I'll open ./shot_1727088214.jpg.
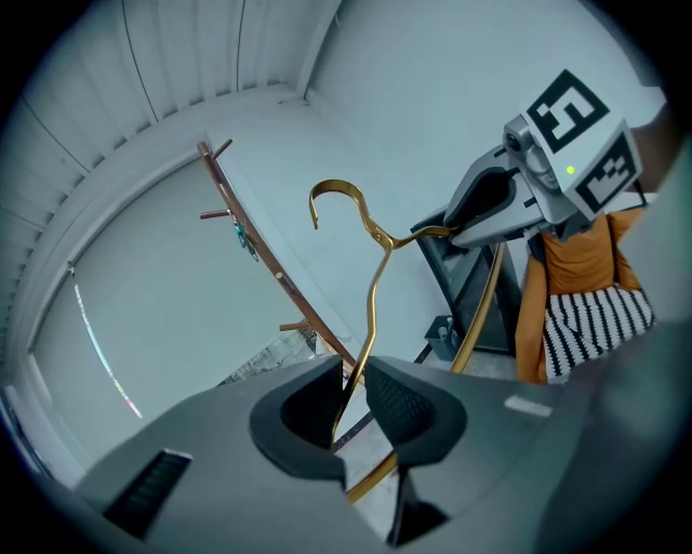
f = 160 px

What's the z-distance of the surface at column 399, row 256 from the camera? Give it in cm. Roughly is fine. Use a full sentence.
The image puts the surface at column 399, row 256 at a depth of 129 centimetres.
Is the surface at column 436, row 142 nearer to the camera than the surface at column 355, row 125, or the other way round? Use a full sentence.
Between the surface at column 436, row 142 and the surface at column 355, row 125, the nearer to the camera turns out to be the surface at column 436, row 142.
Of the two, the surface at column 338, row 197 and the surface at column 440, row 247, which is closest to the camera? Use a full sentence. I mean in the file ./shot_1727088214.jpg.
From the camera's viewpoint, the closer of the surface at column 338, row 197 and the surface at column 440, row 247 is the surface at column 440, row 247.
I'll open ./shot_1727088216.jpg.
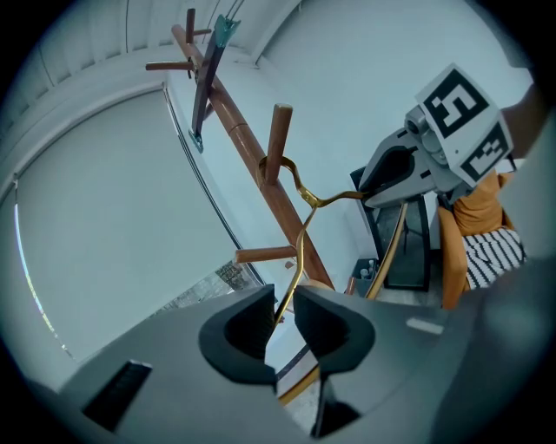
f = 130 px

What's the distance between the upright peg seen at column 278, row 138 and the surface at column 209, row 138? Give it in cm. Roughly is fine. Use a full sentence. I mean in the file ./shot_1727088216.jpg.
The direct distance between the upright peg seen at column 278, row 138 and the surface at column 209, row 138 works out to 77 centimetres.
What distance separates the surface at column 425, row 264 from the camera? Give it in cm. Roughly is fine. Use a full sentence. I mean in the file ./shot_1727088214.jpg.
The distance between the lens and the surface at column 425, row 264 is 140 centimetres.
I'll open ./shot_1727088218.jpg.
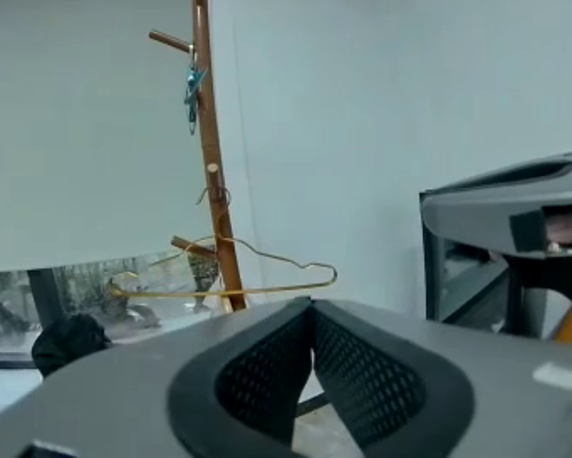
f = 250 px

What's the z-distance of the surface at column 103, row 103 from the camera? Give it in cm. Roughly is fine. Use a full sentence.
Looking through the camera, the surface at column 103, row 103 is about 89 centimetres away.
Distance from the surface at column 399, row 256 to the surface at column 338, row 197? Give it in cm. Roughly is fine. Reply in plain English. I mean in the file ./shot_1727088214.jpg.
Straight-line distance, the surface at column 338, row 197 to the surface at column 399, row 256: 66 centimetres.
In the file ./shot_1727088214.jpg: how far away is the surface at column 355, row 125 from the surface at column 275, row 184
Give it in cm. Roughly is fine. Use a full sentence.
The Euclidean distance from the surface at column 275, row 184 to the surface at column 355, row 125 measures 83 centimetres.
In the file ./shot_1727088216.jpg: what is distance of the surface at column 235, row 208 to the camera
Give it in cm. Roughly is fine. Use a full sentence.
Seen from the camera, the surface at column 235, row 208 lies at a depth of 67 centimetres.
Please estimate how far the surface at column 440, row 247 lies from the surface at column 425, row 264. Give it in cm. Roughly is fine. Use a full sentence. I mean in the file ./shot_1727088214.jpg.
Between the surface at column 440, row 247 and the surface at column 425, row 264, the distance is 60 centimetres.
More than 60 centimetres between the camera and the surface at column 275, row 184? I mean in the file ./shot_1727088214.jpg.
yes
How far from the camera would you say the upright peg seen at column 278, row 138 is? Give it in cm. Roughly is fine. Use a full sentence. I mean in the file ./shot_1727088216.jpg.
The upright peg seen at column 278, row 138 sits 11 centimetres from the camera.
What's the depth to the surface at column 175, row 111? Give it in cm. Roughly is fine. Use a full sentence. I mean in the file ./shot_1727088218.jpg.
From where the picture was taken, the surface at column 175, row 111 is about 102 centimetres away.
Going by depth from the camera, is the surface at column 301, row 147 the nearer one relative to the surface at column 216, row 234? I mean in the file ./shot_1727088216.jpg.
no
